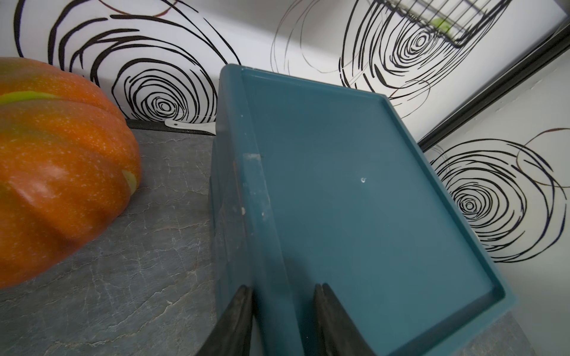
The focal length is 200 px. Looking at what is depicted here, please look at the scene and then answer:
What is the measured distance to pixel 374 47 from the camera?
1.247 ft

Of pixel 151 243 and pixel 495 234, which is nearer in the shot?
pixel 151 243

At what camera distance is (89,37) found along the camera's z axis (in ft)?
0.891

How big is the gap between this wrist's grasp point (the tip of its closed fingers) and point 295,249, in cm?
2.0

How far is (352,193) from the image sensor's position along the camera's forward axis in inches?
5.61

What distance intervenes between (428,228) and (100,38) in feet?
1.452

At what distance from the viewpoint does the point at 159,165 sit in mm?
331

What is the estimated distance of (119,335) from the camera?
222 millimetres

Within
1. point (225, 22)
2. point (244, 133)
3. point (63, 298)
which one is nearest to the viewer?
point (244, 133)

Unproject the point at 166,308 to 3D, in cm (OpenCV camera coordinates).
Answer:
(-14.4, 14.9, 24.7)

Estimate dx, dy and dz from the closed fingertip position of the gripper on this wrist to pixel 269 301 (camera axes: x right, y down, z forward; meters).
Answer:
(-0.006, -0.003, -0.011)

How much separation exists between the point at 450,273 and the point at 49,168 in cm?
31.8

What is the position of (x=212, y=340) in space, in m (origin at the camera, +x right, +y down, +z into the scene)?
(-0.022, 0.046, 0.061)

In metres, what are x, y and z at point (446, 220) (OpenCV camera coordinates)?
(0.138, 0.032, 0.168)

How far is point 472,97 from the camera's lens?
0.551 metres

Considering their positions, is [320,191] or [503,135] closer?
[320,191]

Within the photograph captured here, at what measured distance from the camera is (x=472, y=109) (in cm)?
55.4

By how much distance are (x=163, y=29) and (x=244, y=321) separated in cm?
36.3

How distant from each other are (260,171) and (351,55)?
37.6 centimetres

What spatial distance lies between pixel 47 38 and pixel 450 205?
0.504 m

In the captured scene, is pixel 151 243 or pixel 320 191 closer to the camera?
pixel 320 191

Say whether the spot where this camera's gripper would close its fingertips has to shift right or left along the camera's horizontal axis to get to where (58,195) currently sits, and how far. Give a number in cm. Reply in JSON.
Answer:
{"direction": "left", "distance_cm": 18.9}

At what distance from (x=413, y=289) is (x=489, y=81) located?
67.7 cm

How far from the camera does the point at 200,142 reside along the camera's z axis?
37.9 cm

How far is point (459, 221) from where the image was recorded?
168 millimetres

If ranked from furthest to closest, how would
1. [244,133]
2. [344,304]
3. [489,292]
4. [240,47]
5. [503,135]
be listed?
[503,135], [240,47], [489,292], [244,133], [344,304]

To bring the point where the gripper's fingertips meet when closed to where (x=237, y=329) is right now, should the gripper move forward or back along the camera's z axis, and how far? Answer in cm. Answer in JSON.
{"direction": "back", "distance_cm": 2.8}
